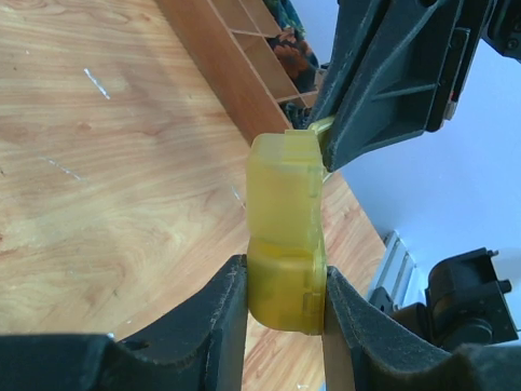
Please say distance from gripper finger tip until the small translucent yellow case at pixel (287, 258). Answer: 2.8 centimeters
